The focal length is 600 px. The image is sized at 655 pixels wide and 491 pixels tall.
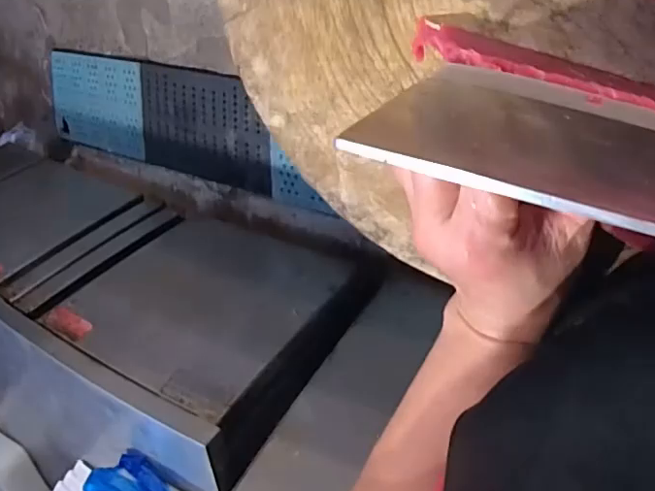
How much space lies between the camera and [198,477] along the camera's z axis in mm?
886

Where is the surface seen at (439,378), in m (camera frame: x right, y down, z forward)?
(0.056, 0.069, 0.303)

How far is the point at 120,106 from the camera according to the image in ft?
5.710

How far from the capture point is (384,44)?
0.294 meters

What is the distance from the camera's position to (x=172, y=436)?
2.858ft

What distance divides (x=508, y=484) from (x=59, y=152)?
6.900ft

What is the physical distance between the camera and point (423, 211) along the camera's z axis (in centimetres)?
24.2

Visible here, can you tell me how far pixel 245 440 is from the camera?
88.5 cm

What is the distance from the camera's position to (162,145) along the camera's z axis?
1.738 metres

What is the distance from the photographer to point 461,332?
29.4 centimetres

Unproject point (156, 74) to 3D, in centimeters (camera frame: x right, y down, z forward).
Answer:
(-52.0, -45.6, 162.3)

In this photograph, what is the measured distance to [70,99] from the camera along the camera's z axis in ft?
6.067

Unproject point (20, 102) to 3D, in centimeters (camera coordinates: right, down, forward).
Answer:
(-120.1, -46.9, 198.3)
